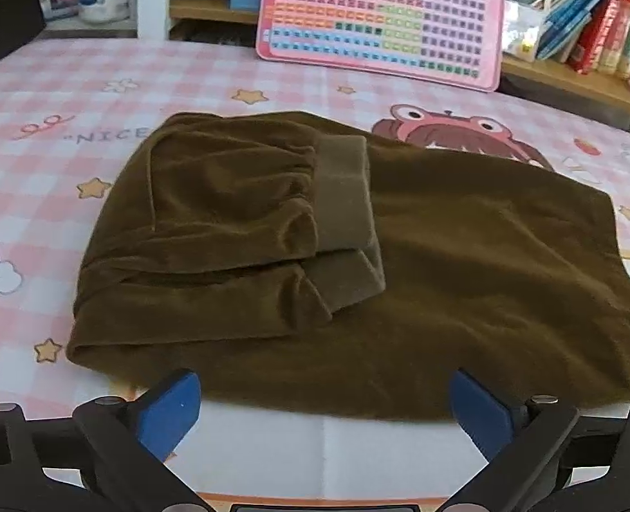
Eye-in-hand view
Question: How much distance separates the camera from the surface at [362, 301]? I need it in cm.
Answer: 25.3 centimeters.

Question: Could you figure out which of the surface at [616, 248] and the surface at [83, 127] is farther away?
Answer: The surface at [83, 127].

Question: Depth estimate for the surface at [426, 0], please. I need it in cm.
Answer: 52.9 centimeters.

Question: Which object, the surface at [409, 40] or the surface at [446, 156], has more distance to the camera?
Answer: The surface at [409, 40].

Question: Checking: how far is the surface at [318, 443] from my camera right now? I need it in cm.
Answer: 20.6 centimeters.

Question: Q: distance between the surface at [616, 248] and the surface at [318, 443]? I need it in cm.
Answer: 27.8 centimeters.

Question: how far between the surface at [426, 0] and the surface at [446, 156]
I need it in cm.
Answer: 30.2 centimeters.

